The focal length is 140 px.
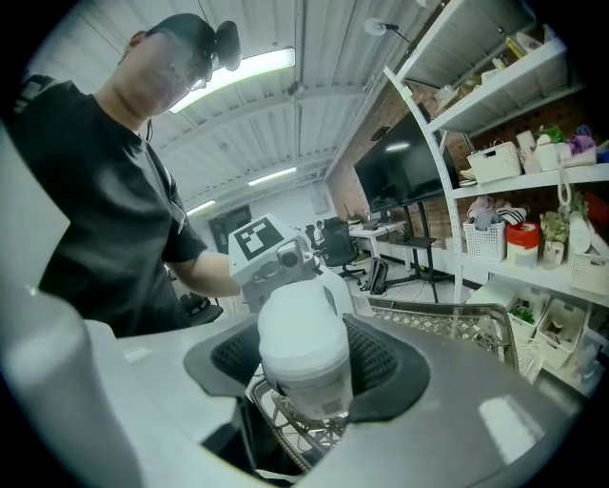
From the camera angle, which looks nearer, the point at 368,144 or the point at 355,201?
the point at 368,144

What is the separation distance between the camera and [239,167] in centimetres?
285.7

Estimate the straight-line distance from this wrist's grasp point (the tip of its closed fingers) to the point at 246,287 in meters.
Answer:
0.080

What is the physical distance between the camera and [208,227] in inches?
170.73

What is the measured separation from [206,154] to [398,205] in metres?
3.016

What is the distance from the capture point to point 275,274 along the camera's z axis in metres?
0.156

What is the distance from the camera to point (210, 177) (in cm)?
277.0

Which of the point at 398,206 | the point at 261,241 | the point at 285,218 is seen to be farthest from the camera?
the point at 285,218

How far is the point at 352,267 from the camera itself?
266.2 centimetres

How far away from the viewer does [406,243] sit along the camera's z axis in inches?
50.30

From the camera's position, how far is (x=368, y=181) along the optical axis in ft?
5.312

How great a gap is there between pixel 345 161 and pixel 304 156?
1062 mm

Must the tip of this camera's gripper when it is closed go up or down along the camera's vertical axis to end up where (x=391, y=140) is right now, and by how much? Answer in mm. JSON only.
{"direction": "up", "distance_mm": 998}

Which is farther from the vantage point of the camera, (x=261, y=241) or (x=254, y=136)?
(x=254, y=136)

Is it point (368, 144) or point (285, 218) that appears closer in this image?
point (368, 144)

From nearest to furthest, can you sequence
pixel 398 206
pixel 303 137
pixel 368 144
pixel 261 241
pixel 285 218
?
pixel 261 241
pixel 398 206
pixel 368 144
pixel 303 137
pixel 285 218

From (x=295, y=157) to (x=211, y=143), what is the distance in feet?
6.341

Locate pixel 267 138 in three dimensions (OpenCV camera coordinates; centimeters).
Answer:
(-65.6, -192.9, 223.0)

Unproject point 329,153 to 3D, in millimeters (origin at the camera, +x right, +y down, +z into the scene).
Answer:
(673, -2368, 3360)

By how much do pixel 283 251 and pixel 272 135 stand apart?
288.8cm

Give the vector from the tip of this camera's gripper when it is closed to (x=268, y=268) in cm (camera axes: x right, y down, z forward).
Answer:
(-3.3, -2.6, 5.2)

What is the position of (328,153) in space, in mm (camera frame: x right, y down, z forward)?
(648, -2367, 3360)

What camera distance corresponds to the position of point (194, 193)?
10.277ft

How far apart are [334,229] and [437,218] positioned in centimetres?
163.1

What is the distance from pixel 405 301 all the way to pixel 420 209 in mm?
1149

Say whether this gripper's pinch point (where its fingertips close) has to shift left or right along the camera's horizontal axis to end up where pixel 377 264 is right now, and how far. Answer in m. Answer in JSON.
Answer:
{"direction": "right", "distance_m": 0.957}

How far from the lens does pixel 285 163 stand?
3.324 m
